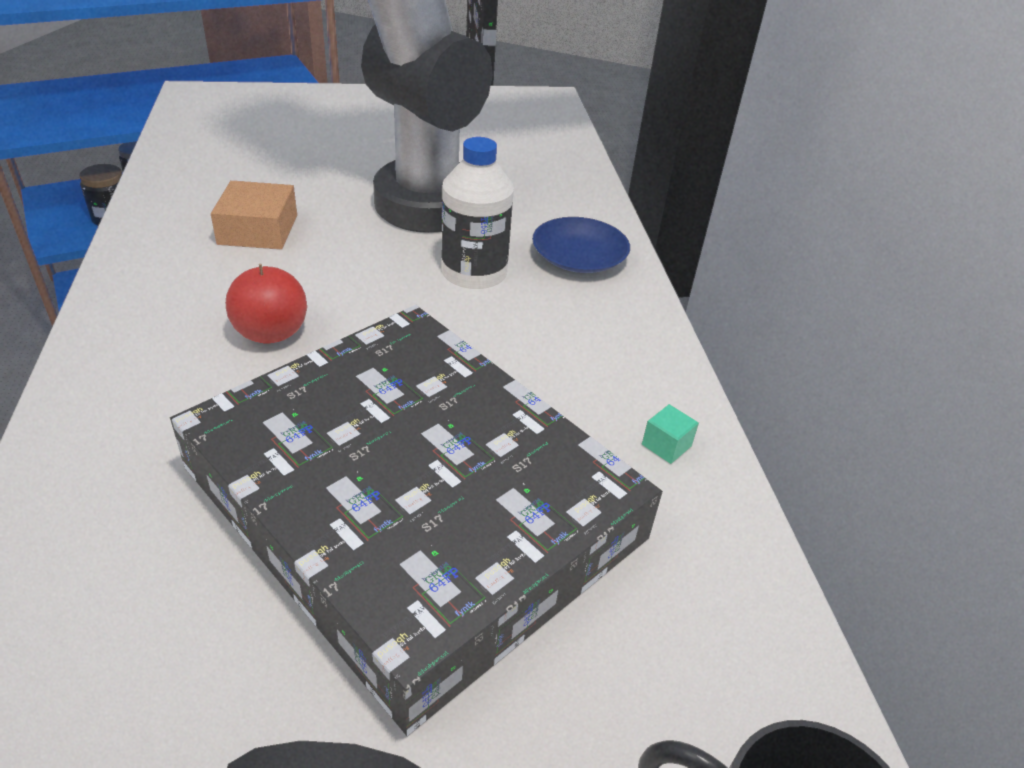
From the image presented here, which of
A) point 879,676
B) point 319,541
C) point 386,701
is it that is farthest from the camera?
point 879,676

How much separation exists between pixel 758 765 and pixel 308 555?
26.5 cm

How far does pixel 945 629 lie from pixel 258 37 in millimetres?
2151

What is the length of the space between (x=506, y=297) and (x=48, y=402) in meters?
0.393

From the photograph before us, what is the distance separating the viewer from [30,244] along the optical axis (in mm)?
1539

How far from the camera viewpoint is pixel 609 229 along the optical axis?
0.843 metres

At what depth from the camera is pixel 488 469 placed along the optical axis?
532 millimetres

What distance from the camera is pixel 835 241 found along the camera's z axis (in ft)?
3.246

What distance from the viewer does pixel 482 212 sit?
0.720 m

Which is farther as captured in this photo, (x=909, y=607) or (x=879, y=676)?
(x=879, y=676)

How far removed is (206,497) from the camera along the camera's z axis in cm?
56.4

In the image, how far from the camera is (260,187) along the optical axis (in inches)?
32.24

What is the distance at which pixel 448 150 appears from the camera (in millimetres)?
816

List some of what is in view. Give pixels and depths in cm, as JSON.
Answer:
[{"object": "bowl", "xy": [581, 244], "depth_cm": 84.1}, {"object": "block", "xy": [669, 433], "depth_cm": 60.4}]

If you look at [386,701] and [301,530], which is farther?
[301,530]

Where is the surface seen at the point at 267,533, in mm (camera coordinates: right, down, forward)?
(-147, 90, 486)

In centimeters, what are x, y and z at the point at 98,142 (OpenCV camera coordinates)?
(-76.0, -44.4, 148.5)

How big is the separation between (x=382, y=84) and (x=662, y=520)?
492 mm
